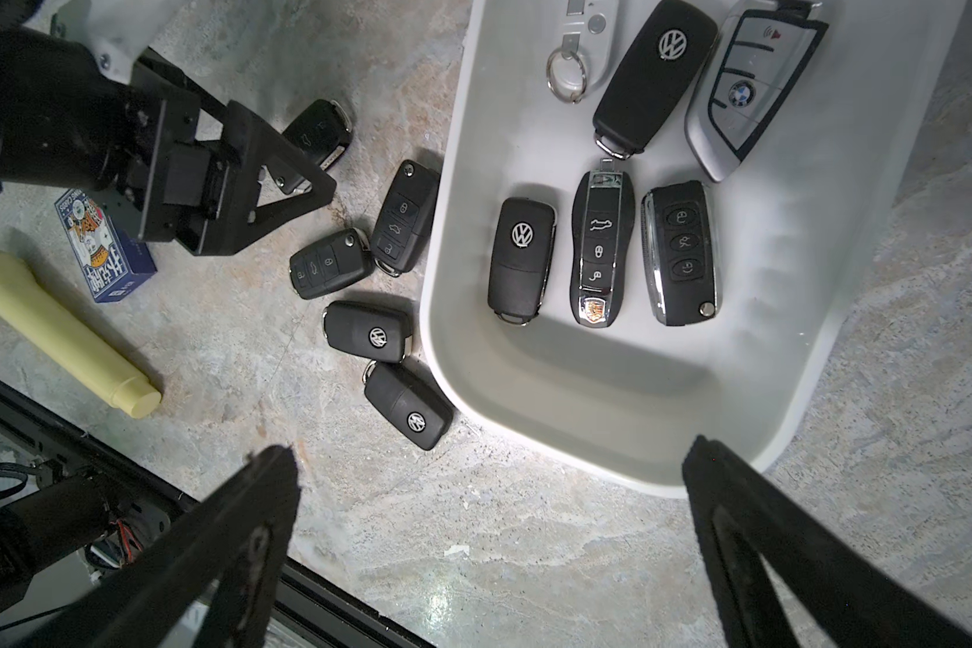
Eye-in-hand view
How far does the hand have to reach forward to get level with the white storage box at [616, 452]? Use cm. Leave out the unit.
7.4
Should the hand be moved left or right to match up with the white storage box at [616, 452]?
right
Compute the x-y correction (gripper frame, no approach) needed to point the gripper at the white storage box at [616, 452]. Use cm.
right by 6.1; down by 5.7
